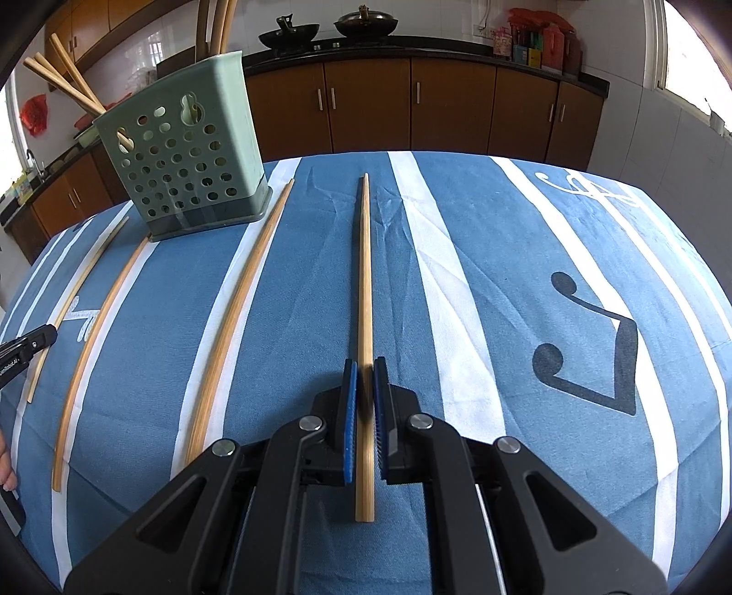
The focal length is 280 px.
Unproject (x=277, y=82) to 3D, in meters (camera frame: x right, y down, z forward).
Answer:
(-0.394, -0.952, 0.937)

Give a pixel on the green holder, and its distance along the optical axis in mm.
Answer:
(188,169), 175 mm

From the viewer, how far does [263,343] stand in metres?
0.144

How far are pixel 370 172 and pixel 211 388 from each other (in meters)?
0.239

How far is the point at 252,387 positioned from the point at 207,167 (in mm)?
167

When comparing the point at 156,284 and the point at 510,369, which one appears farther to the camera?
the point at 156,284

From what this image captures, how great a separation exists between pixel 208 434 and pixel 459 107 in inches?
56.85

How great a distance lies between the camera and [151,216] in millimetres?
201

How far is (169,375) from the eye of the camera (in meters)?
0.130

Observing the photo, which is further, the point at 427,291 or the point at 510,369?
the point at 427,291

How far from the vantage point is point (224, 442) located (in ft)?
0.216

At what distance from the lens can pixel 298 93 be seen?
39.04 inches

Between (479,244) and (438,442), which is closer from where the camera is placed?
(438,442)

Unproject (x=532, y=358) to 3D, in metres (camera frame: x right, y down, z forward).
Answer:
(0.088, 0.032, 0.129)

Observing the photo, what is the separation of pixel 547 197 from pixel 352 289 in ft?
0.780

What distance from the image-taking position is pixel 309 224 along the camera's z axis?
21.1 centimetres

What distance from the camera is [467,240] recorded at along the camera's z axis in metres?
0.192

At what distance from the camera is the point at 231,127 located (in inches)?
6.19

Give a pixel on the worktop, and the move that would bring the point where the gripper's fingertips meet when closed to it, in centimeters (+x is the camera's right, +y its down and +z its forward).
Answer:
(503,320), offset (7.6, -2.3, 1.7)
